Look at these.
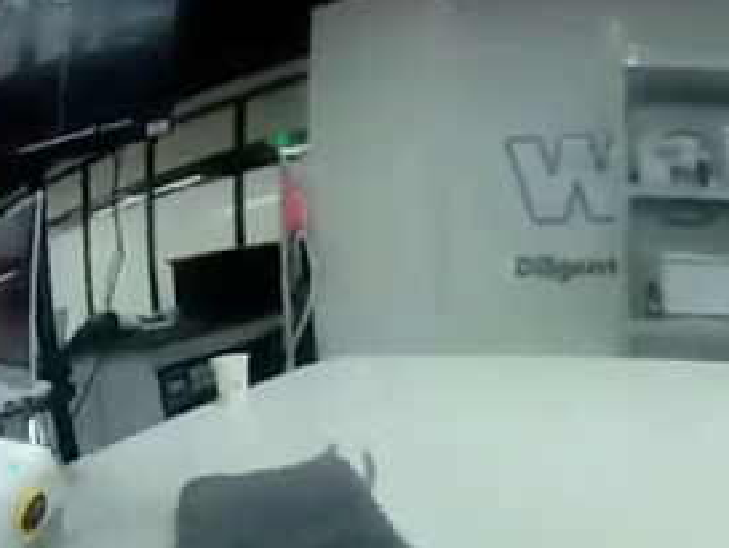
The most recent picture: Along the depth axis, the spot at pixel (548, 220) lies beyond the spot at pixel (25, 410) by 2.11 m.
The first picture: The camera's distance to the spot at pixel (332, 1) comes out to 3.32 m.
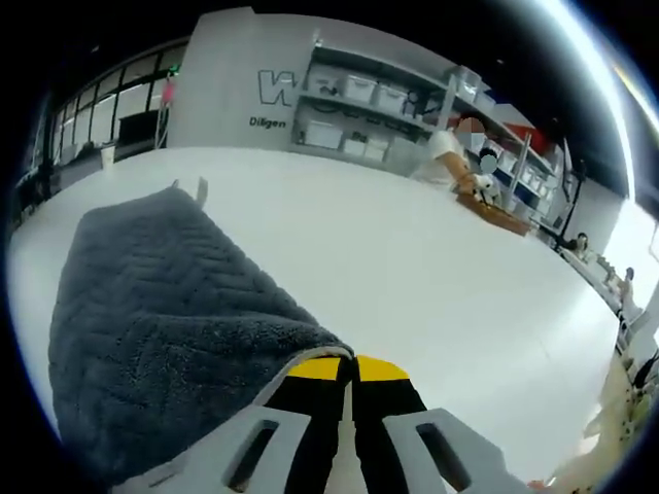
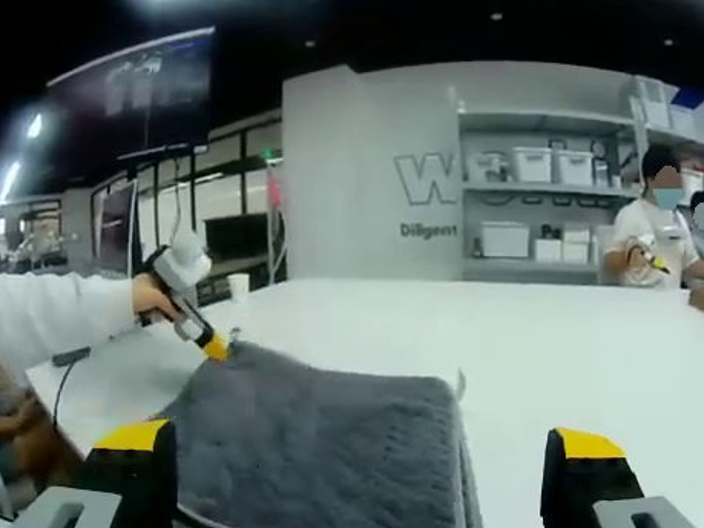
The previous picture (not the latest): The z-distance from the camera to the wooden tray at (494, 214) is 0.74 m.
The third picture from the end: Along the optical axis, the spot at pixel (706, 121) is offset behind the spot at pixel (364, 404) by 1.49 m.
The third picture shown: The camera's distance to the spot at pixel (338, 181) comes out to 3.24 m.
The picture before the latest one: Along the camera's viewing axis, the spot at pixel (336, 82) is 1.73 m out.
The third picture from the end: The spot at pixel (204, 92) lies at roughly 4.16 m from the camera.
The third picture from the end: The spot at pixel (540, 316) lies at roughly 2.79 m from the camera.
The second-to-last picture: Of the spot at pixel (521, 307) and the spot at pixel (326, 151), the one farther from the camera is the spot at pixel (326, 151).
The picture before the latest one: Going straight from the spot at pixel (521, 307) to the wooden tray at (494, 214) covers 0.68 m.
